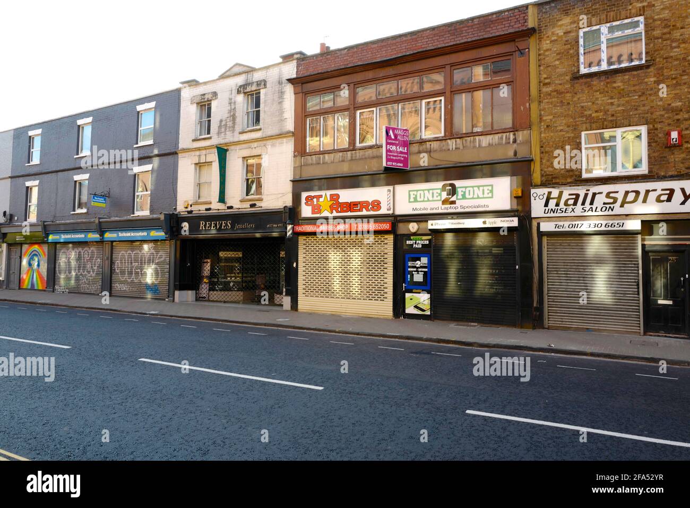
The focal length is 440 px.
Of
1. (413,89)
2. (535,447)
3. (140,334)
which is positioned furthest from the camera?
(413,89)

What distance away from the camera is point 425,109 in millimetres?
15688

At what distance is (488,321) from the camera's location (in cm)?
1423

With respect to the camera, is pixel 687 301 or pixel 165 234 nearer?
pixel 687 301

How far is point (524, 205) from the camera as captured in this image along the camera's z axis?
45.2ft

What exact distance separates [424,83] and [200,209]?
11408 millimetres

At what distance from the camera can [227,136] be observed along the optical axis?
20.0m

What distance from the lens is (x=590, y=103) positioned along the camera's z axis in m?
13.1

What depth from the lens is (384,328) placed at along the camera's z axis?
13.4 meters

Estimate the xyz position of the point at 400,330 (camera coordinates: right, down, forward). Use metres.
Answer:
(1.64, 2.26, 13.05)

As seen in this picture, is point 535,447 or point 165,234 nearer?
point 535,447

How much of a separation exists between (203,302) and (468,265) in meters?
12.6

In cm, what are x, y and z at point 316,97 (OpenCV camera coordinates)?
(-118, -635, 1789)

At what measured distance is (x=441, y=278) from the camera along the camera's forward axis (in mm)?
15055

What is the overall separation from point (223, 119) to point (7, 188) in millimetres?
17539

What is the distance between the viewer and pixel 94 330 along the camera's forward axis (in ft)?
38.3

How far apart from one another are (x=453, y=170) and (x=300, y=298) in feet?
25.1

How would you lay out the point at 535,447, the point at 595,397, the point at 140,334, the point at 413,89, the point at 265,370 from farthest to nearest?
the point at 413,89
the point at 140,334
the point at 265,370
the point at 595,397
the point at 535,447

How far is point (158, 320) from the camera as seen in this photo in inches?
587

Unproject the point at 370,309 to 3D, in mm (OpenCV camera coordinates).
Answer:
(927, 2039, 16188)

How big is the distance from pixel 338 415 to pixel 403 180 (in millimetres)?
11598

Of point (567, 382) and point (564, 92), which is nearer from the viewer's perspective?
point (567, 382)

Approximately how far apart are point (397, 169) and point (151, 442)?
1280 cm
